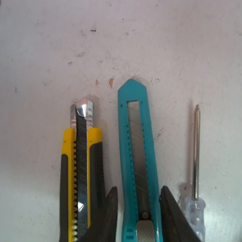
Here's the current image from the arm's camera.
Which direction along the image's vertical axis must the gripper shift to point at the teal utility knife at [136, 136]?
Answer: up
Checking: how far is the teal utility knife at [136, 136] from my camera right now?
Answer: approximately 11.6 centimetres
